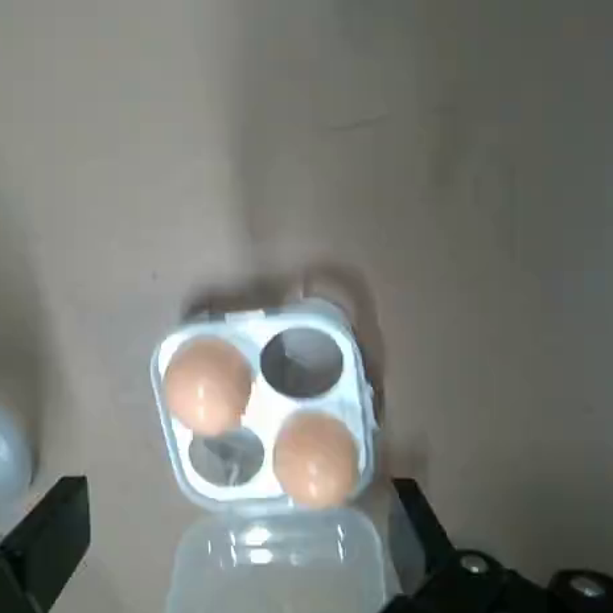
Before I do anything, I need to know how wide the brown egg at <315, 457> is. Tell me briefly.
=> The width across the brown egg at <315, 457> works out to 4.0 centimetres.
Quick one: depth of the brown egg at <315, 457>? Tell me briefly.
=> The camera sees the brown egg at <315, 457> at a depth of 23.9 centimetres.
